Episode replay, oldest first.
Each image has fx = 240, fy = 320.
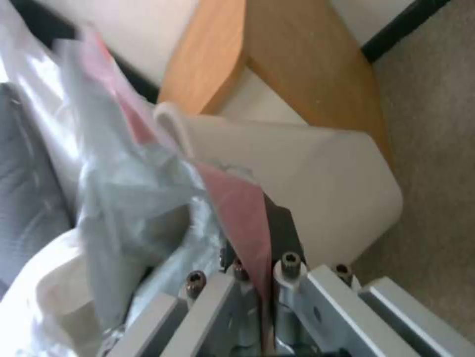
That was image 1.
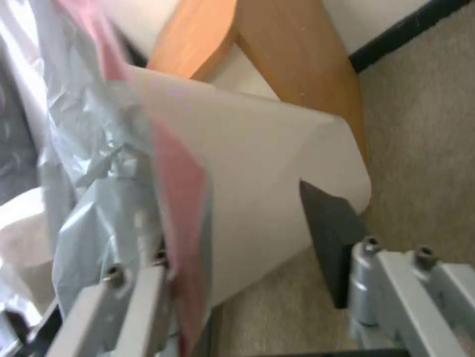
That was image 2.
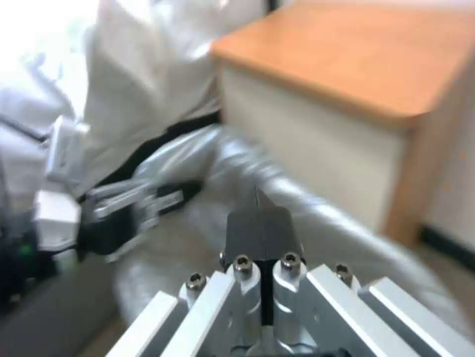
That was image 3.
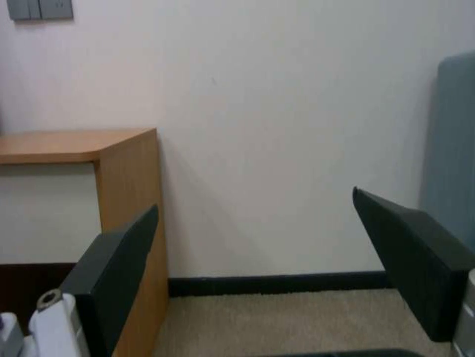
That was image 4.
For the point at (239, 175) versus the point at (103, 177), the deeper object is the point at (239, 175).
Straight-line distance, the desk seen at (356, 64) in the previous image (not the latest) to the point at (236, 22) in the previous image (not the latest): 14.7 inches.
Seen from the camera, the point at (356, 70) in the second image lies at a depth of 26.5 inches.
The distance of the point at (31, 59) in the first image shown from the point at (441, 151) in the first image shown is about 37.9 inches.
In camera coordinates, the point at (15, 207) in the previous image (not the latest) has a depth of 15.4 inches.
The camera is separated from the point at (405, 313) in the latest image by 29.1 inches.
